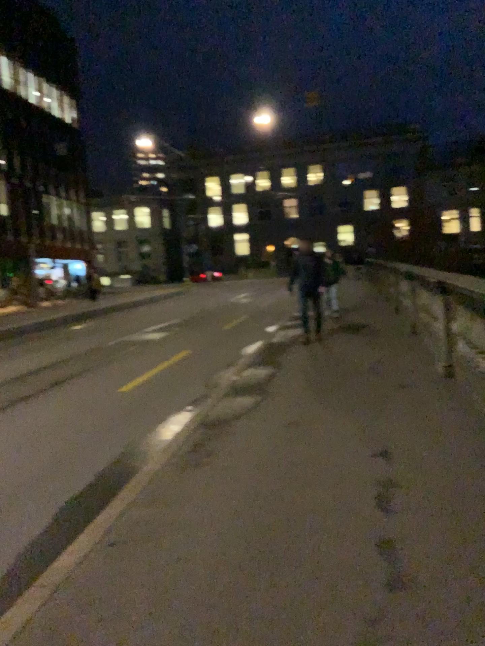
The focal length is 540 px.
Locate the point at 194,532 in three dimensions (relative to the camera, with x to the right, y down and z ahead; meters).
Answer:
(-0.27, 1.23, 3.09)

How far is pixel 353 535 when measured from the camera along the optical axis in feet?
9.38

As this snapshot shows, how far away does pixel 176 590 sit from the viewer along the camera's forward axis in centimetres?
256

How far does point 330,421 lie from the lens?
4895 mm

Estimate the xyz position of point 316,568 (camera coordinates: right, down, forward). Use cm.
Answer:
(36, 121, 261)

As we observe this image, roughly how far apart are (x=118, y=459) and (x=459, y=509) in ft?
9.34

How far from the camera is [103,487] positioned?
13.4 feet

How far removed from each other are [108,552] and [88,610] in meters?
0.51

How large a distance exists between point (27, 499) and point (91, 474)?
54 cm

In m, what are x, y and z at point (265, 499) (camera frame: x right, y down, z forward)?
(0.15, 1.16, 3.41)

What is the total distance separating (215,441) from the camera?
4723 millimetres

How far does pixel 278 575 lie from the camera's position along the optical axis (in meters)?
2.59

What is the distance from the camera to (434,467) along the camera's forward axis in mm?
3582

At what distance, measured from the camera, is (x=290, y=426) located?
490cm

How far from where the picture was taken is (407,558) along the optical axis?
8.50ft
